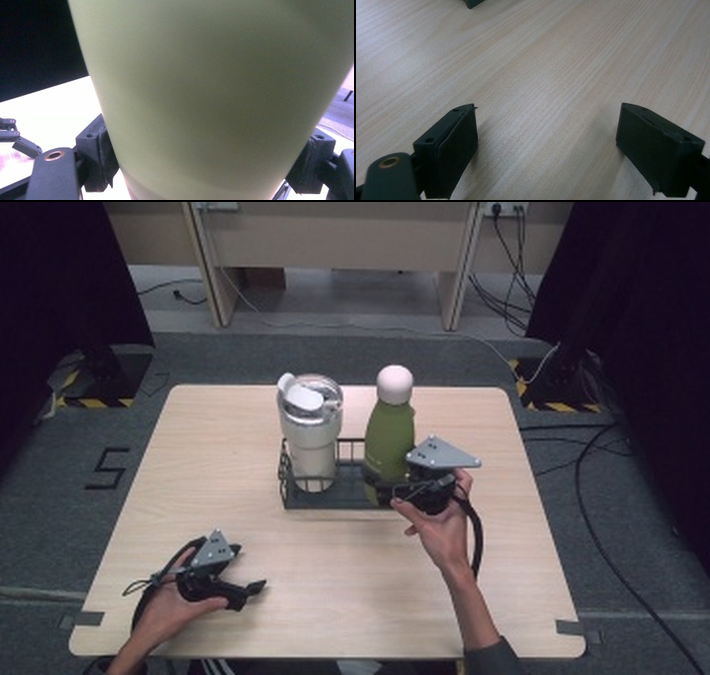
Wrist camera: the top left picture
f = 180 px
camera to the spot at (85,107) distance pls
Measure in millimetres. About 409 mm
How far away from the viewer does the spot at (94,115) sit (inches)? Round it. About 15 in
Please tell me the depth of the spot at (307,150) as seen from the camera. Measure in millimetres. About 67 mm
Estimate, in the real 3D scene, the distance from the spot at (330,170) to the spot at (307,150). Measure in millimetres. About 10 mm
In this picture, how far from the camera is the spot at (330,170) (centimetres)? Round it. About 7 cm
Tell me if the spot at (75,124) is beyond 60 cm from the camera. No
